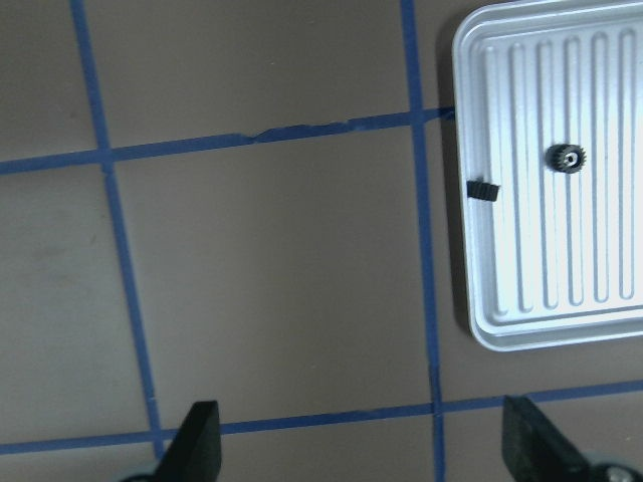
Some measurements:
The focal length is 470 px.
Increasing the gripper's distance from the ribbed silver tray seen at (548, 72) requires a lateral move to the left.
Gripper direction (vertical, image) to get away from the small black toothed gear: down.
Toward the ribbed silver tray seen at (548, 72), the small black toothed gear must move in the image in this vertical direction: up.
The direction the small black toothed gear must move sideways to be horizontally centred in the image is left.
